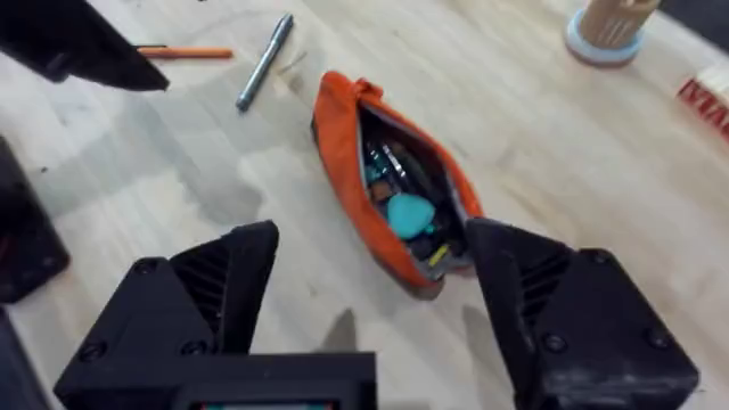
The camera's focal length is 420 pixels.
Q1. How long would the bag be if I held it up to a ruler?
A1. 8.6 in

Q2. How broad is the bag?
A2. 3.9 in

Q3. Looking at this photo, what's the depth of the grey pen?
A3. 20.0 in

